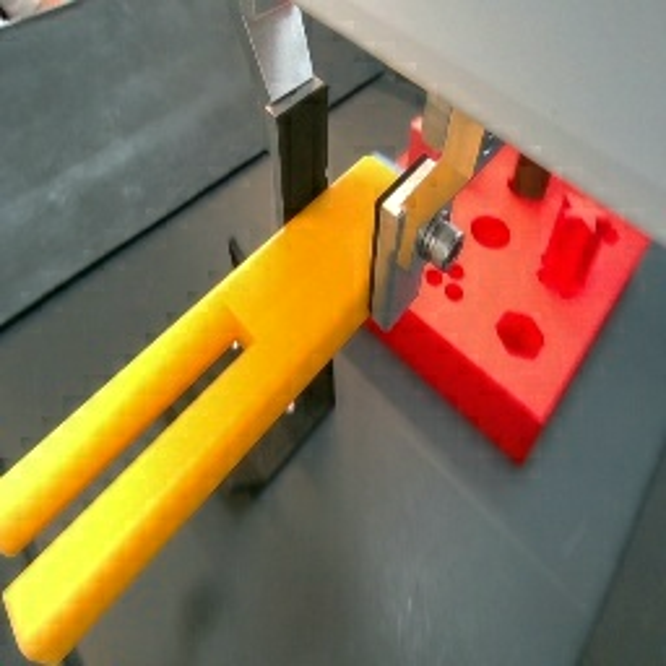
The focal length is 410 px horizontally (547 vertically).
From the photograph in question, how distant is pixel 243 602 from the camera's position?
274mm

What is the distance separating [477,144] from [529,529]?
0.840 ft

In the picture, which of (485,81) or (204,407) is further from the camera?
(204,407)

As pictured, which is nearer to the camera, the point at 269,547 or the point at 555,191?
the point at 269,547

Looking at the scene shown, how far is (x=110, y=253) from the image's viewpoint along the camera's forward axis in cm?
46.2

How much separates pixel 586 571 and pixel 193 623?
0.875ft

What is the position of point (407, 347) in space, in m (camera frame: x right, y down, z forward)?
(0.072, 0.010, 0.356)

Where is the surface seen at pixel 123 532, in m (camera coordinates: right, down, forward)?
(-0.054, 0.040, 0.108)

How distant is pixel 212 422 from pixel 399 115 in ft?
1.834

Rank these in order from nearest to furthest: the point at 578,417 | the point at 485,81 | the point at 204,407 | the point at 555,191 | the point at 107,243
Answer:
the point at 485,81
the point at 204,407
the point at 578,417
the point at 555,191
the point at 107,243

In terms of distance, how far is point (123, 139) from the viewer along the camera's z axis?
472 mm

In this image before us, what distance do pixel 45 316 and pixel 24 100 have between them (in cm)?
17.7

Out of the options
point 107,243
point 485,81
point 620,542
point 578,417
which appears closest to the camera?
point 485,81

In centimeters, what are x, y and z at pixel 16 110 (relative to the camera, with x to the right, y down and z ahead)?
(-32.7, -17.7, 42.7)

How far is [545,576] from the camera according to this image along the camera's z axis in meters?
0.273

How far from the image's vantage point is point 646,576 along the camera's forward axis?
9.97 inches

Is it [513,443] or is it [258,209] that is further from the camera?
[258,209]

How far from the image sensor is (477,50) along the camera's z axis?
0.215 feet

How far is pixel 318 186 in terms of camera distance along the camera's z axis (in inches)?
6.28

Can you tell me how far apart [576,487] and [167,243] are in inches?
17.36

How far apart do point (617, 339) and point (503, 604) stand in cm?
22.6

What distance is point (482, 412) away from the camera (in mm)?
317

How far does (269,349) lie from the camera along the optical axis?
0.130 m
